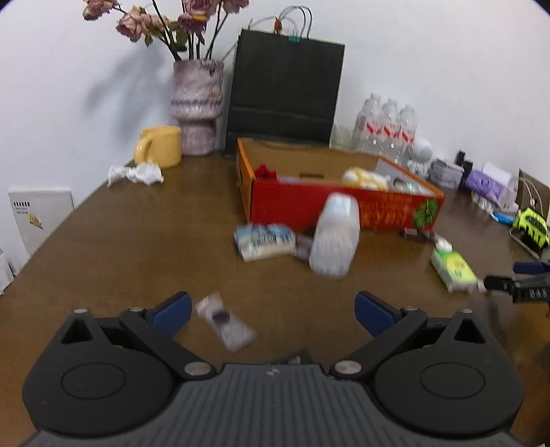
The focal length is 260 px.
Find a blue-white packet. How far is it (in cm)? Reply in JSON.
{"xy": [264, 239], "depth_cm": 28.0}
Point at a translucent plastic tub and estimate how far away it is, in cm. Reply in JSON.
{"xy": [335, 237], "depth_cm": 24.5}
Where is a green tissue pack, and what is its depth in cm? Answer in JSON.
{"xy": [453, 270], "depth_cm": 26.7}
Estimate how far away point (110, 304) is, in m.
0.192
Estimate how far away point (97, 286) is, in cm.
20.6
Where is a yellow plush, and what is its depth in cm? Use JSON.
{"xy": [364, 176], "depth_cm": 41.7}
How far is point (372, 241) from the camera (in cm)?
34.2
